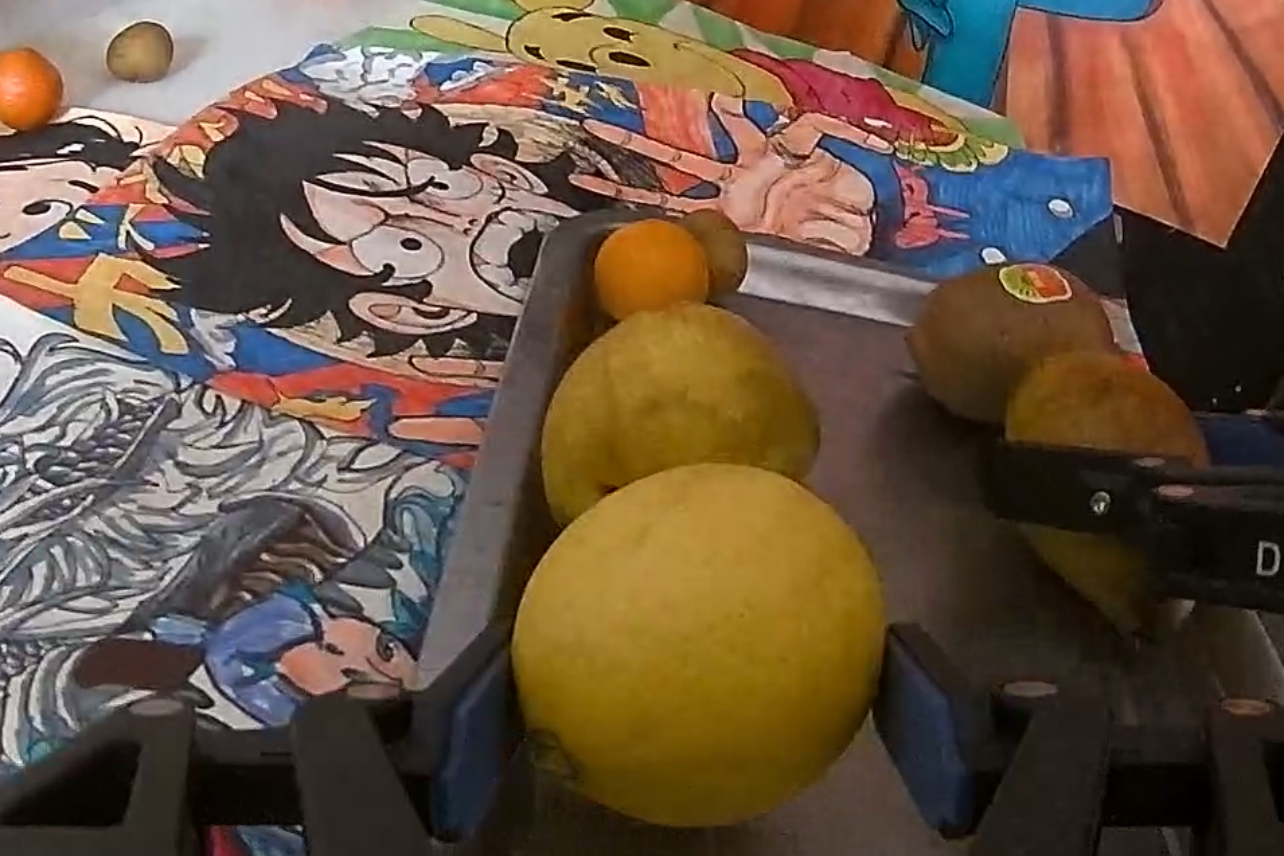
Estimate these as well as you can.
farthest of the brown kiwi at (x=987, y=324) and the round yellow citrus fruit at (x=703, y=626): the brown kiwi
